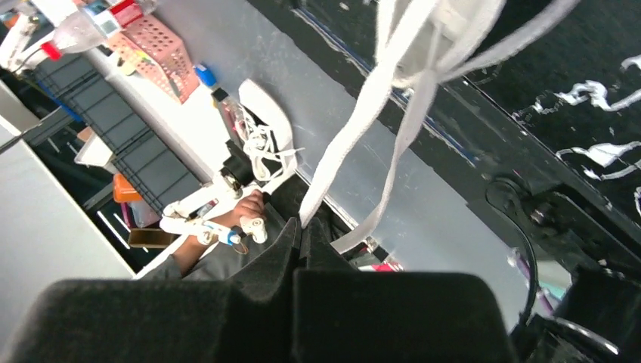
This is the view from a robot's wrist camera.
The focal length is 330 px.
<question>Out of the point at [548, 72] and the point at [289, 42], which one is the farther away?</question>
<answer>the point at [289, 42]</answer>
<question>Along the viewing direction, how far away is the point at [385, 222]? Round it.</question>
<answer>about 58 cm</answer>
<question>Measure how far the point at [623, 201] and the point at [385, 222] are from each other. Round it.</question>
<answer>about 38 cm</answer>
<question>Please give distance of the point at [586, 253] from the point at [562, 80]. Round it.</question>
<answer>about 16 cm</answer>
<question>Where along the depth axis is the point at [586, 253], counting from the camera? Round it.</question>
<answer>about 26 cm</answer>
